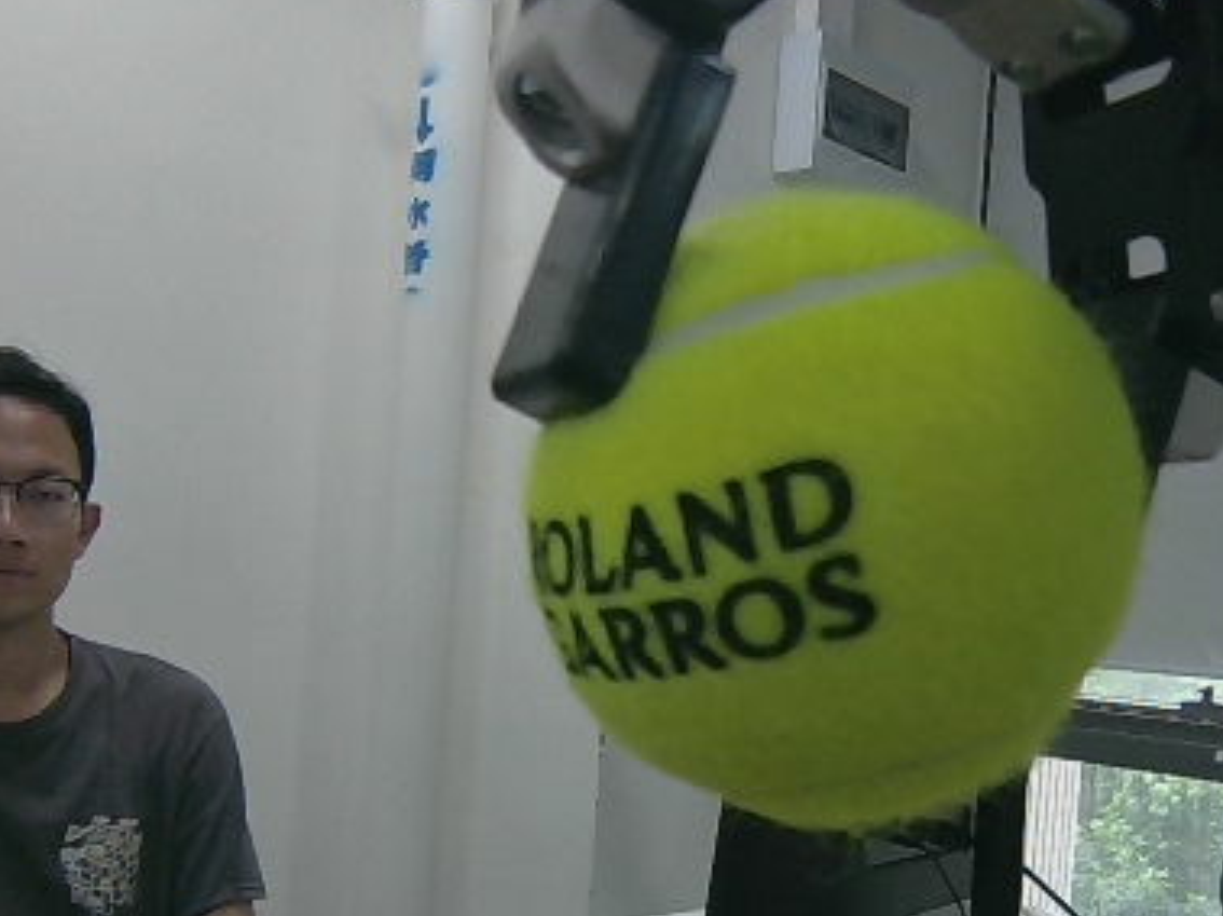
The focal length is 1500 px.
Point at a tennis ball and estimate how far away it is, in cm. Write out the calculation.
Location: (836, 551)
Edge pixels: (663, 766), (1024, 273)
Size in pixels = √((1024 - 663)² + (766 - 273)²) = 611 px
Actual size ≈ 6.1 cm
Distance from the camera = focal length × actual size / size in pixels = 1500 × 6.1 / 611 = 15.0 cm
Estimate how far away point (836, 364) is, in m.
0.139
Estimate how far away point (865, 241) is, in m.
0.146
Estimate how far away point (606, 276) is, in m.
0.143
